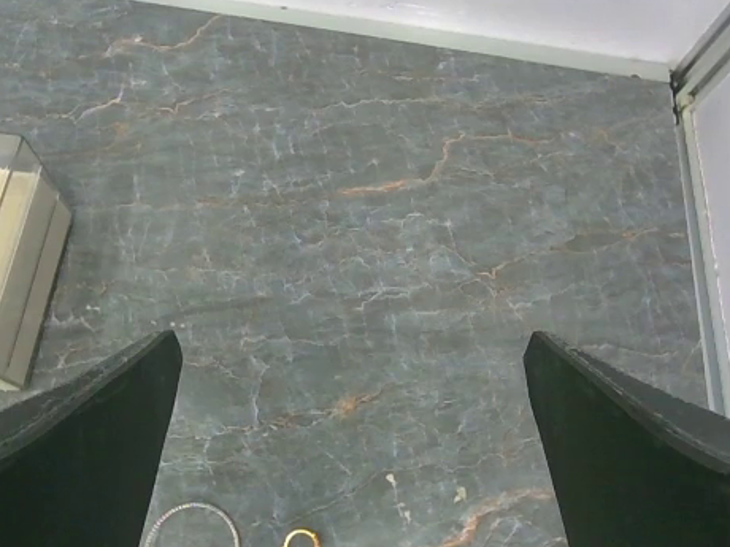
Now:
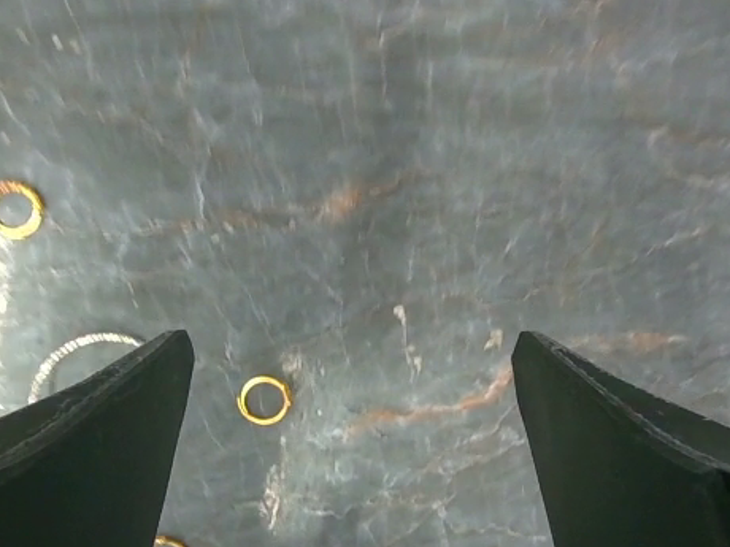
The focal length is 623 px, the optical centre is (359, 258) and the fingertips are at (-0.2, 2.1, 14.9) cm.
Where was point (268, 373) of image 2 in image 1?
[302, 526]
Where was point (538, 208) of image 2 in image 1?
[476, 400]
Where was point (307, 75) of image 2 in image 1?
[318, 330]
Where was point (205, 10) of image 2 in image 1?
[257, 299]
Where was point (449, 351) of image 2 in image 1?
[429, 505]
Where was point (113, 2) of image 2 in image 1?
[205, 300]
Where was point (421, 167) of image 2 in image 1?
[395, 380]
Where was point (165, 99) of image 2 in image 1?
[234, 351]
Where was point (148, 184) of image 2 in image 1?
[223, 403]
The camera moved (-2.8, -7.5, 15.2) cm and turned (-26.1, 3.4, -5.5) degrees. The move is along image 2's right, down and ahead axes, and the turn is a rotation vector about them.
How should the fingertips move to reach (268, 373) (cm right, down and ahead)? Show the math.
In image 1: (302, 526)
Lens distortion: small
With the camera's turn undone = (302, 526) rotated by (26.1, -3.4, 5.5) degrees = (259, 221)
Shift in y = 221 - 373 = -152 px
Pixels from centre = 221 - 258 = -37 px
Depth = (focal length * move down - pixels from centre * move ahead) / shift = (623 * (-7.5) - (-37) * 15.2) / (-152) = (-4672.5 - (-562.4)) / (-152) = -4110.1 / (-152) = 27.0 cm
Right of the camera = (x - centre x) * depth / focal length = (268 - 359) * 27.0 / 623 = -3.9 cm
Down from the camera = (y - centre y) * depth / focal length = (373 - 258) * 27.0 / 623 = 5.0 cm
Offset = (right, down, depth) - fingertips = (-3.9, 5.0, 27.0) - (-0.2, 2.1, 14.9) = (-3.7, 2.9, 12.1) cm
Between the fingers? no
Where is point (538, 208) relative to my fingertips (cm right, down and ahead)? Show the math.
In image 1: (476, 400)
Lens distortion: small
With the camera's turn undone = (476, 400) rotated by (26.1, -3.4, 5.5) degrees = (437, 120)
Shift in x = 437 - 538 = -101 px
Pixels from centre = 437 - 359 = 78 px
Depth = (focal length * move right - pixels from centre * move ahead) / shift = (623 * (-2.8) - 78 * 15.2) / (-101) = (-1744.4 - 1185.6) / (-101) = -2930 / (-101) = 29.0 cm
Right of the camera = (x - centre x) * depth / focal length = (538 - 359) * 29.0 / 623 = 8.3 cm
Down from the camera = (y - centre y) * depth / focal length = (208 - 258) * 29.0 / 623 = -2.3 cm
Offset = (right, down, depth) - fingertips = (8.3, -2.3, 29.0) - (-0.2, 2.1, 14.9) = (8.5, -4.4, 14.1) cm
Between the fingers? no
